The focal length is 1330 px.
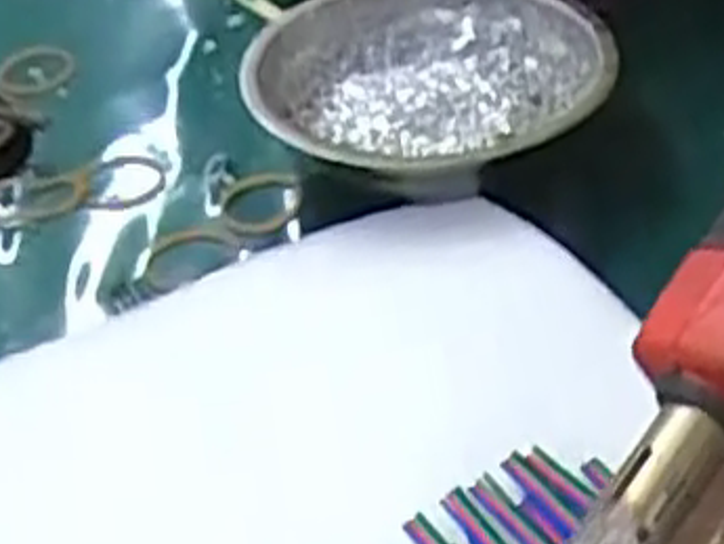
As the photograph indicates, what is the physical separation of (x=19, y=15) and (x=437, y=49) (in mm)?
245

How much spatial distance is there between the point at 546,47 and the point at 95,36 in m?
0.26

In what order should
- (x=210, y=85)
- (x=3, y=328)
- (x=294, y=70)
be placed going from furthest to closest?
(x=210, y=85) > (x=294, y=70) > (x=3, y=328)

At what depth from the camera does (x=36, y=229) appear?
1.597 feet

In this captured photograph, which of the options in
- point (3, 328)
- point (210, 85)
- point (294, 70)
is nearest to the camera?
point (3, 328)

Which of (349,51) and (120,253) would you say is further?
(349,51)

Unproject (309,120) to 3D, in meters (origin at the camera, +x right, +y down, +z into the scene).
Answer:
(-0.019, -0.055, 0.485)

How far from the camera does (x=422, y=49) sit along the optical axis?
0.50 m

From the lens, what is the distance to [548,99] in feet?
1.53

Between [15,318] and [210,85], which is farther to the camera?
[210,85]

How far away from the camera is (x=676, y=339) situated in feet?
0.66

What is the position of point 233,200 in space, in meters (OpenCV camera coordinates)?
(-0.045, -0.025, 0.477)

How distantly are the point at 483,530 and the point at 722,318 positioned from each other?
147 mm

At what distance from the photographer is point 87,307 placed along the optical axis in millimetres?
447

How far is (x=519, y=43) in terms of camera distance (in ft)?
1.60

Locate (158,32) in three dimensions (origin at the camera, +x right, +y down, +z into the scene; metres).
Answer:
(-0.097, -0.114, 0.644)

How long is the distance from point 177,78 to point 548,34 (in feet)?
0.54

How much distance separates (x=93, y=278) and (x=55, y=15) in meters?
0.24

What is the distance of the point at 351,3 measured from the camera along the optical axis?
19.87 inches

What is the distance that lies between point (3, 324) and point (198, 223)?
0.239 ft

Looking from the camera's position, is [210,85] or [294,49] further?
[210,85]

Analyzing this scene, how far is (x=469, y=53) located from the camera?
0.49 m

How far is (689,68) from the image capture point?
0.55 m
